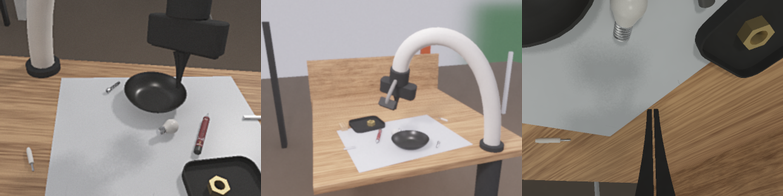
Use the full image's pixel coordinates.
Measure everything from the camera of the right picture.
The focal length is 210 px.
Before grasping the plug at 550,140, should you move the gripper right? no
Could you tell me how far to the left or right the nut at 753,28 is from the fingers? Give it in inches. I'd say 4.5 inches to the right.
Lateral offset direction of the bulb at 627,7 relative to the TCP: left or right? It's left for the bulb at 627,7.
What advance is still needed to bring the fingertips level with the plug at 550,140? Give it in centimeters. 13.6 centimeters ahead.
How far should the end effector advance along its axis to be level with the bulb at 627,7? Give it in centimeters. 8.5 centimeters along the approach axis.
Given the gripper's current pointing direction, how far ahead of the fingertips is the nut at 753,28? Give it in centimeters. 13.7 centimeters along the approach axis.
